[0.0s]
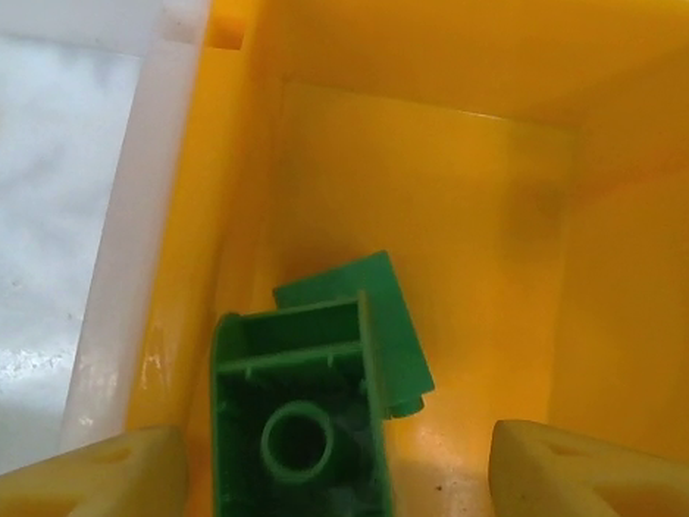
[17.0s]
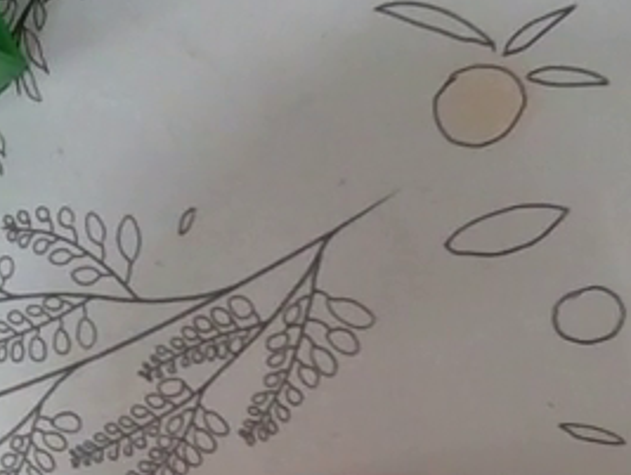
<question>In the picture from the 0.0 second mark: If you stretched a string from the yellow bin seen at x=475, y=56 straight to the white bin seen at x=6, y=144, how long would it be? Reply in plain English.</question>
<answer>The estimated distance from the white bin seen at x=6, y=144 to the yellow bin seen at x=475, y=56 is 148mm.</answer>
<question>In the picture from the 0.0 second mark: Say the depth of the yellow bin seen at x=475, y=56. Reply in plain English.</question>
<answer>The distance from the camera to the yellow bin seen at x=475, y=56 is 154mm.</answer>
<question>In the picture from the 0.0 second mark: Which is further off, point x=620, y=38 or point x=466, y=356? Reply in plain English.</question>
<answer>Between point x=620, y=38 and point x=466, y=356, the object deeper in the scene is point x=466, y=356.</answer>
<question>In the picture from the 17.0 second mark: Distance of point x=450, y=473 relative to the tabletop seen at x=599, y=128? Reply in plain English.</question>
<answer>A string stretched from the tabletop seen at x=599, y=128 to point x=450, y=473 would measure 36mm.</answer>
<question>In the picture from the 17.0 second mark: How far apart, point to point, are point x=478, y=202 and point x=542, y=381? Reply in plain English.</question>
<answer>The distance from point x=478, y=202 to point x=542, y=381 is 18mm.</answer>
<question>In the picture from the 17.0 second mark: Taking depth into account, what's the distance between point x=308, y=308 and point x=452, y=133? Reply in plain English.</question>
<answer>The Euclidean distance from point x=308, y=308 to point x=452, y=133 measures 22mm.</answer>
